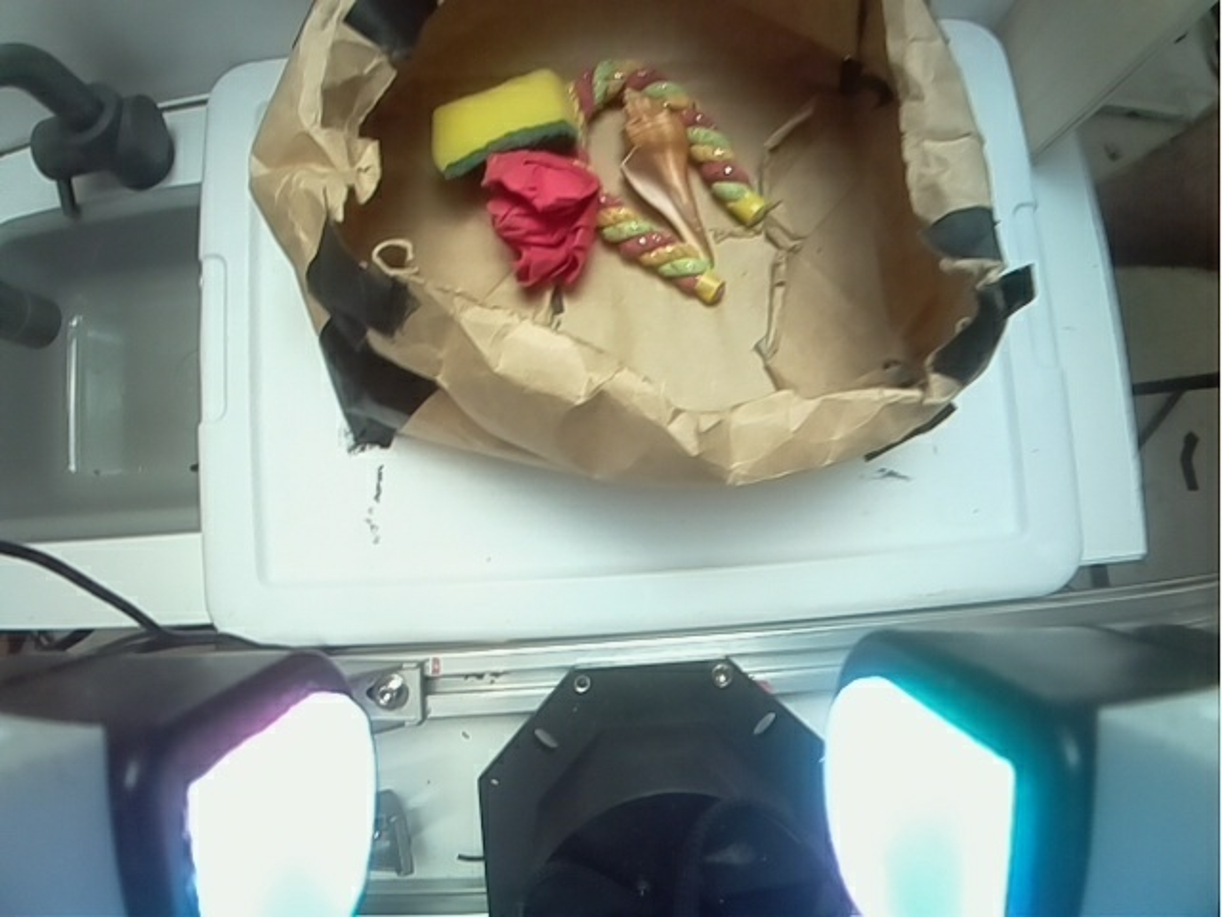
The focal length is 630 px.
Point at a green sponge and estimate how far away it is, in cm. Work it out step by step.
Position in the image: (503, 121)
Endpoints: (432, 145), (573, 97)
Size in the image = √((573 - 432)² + (145 - 97)²) = 149 px
Physical size ≈ 6.5 cm
Depth = focal length × physical size / size in the image = 630 × 6.5 / 149 = 27.5 cm
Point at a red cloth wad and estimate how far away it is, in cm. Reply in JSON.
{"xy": [543, 211], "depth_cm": 25.0}
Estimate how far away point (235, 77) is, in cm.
30.4
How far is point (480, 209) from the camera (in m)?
0.296
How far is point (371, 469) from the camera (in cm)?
29.1
